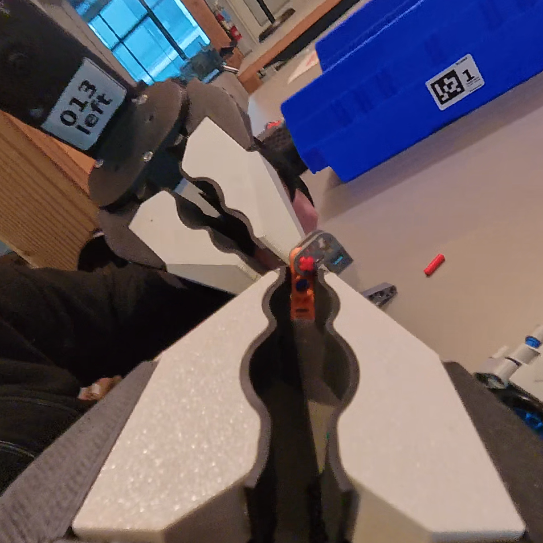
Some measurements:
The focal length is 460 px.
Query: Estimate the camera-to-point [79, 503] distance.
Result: 2.6 inches.
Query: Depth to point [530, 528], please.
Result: 2.3 inches.
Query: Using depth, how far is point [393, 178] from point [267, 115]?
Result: 35.3 inches.
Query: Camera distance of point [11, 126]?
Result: 25.5 inches.
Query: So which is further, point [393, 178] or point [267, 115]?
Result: Point [267, 115].
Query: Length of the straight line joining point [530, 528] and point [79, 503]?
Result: 2.5 inches.
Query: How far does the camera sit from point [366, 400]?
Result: 3.2 inches.
